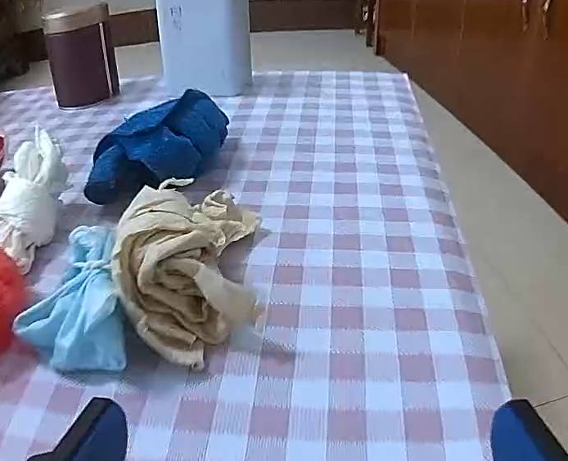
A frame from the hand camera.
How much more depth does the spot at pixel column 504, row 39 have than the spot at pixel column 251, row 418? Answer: About 103.3 centimetres.
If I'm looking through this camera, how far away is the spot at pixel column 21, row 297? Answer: About 21.3 centimetres.
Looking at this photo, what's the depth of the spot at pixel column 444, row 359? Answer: About 19.8 centimetres.
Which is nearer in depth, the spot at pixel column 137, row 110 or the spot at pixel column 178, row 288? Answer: The spot at pixel column 178, row 288.
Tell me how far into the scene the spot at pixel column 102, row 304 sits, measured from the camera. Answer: About 18.1 centimetres.
